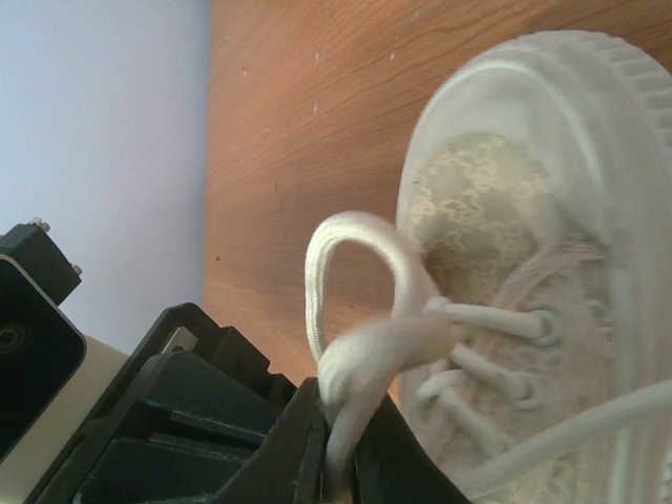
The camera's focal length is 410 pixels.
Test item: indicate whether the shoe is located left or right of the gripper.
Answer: Pretty sure it's right.
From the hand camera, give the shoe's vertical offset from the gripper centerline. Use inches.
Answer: Jog 0.3 inches up.
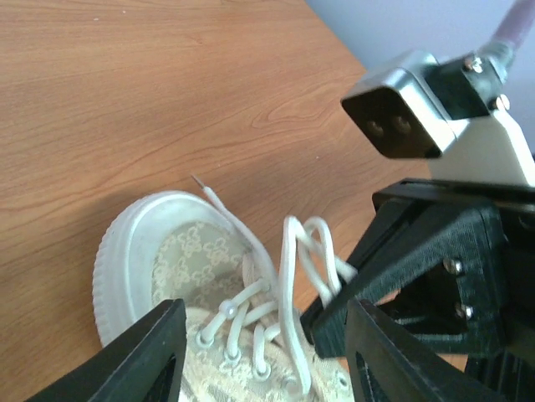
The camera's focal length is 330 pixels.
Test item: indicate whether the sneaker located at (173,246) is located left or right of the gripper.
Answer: Pretty sure it's left.
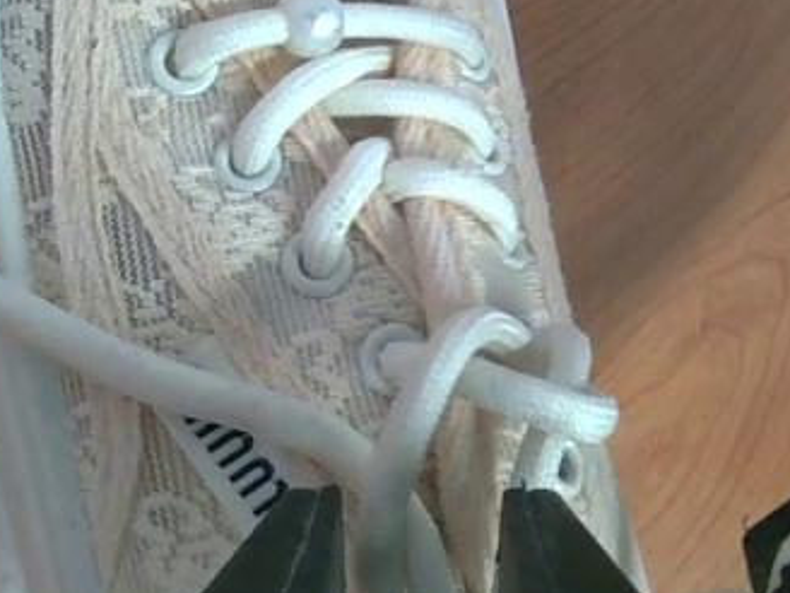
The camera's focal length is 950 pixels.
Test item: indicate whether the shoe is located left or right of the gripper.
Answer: Pretty sure it's left.
